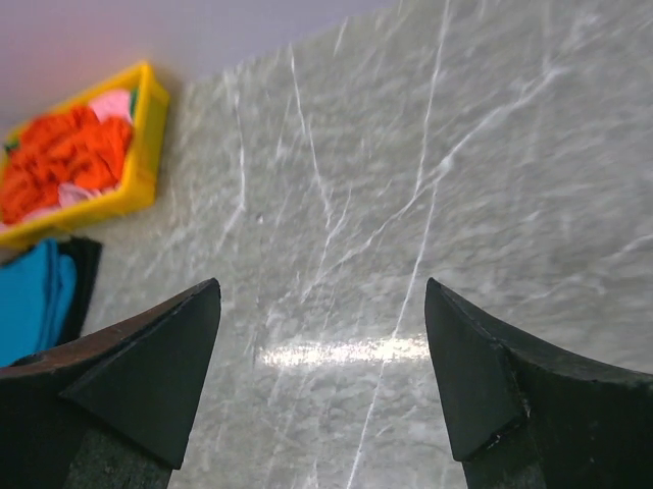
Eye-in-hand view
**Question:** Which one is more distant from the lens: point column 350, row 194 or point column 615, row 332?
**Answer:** point column 350, row 194

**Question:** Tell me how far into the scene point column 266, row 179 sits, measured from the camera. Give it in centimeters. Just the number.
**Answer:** 52

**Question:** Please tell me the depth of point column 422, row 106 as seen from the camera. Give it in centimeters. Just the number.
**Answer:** 46

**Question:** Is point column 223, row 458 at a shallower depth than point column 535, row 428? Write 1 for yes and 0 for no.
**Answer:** 0

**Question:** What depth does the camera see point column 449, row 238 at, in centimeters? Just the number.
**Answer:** 39

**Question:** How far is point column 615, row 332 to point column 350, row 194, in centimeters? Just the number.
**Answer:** 28

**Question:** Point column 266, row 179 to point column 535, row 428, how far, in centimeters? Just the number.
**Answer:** 49

